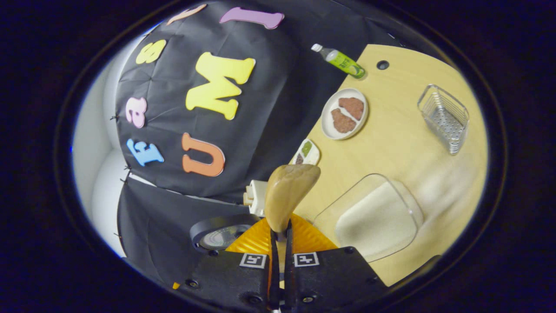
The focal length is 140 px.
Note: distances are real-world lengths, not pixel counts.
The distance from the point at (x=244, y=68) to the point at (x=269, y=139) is 17.5 in.
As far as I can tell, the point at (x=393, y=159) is 9.6 in from the camera.
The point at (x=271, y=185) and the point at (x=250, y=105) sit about 24.9 in from each other.
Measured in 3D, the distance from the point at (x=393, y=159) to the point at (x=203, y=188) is 41.6 in.
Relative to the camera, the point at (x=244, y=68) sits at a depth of 19.7 in.
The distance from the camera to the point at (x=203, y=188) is 34.8 in.
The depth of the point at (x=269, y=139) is 29.5 in.
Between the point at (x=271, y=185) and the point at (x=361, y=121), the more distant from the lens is the point at (x=361, y=121).
